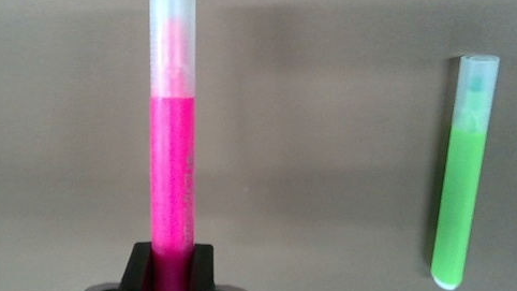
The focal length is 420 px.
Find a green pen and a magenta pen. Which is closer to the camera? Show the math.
Green pen: pixel (464, 170), depth ~ 20.5 cm
Magenta pen: pixel (174, 170), depth ~ 14.0 cm
Comparison: 14.0 < 20.5
Closer: magenta pen
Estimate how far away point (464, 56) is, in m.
0.195
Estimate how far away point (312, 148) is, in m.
0.220
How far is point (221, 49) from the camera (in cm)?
20.6
